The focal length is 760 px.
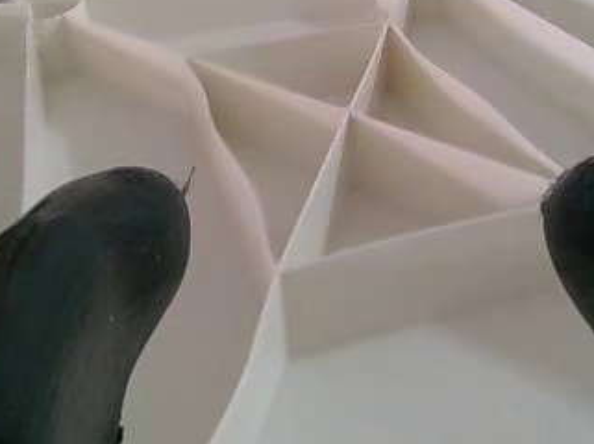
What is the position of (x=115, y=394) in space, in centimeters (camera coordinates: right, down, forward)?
(-1.9, 1.8, 8.1)

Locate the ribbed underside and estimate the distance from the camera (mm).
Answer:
(339, 148), 272 mm

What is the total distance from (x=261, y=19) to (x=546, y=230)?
372 millimetres

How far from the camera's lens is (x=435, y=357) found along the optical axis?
21.2 centimetres

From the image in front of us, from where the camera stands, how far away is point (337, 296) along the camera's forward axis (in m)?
0.221

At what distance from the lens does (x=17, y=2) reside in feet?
1.322

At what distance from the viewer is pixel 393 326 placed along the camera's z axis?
0.219m

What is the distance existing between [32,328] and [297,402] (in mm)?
141

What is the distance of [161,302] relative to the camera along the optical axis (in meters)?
0.096

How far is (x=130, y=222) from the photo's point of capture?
86 mm

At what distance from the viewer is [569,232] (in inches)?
3.71

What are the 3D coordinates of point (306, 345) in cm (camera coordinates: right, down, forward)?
(0.3, 3.4, 21.2)

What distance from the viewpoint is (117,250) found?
80 millimetres
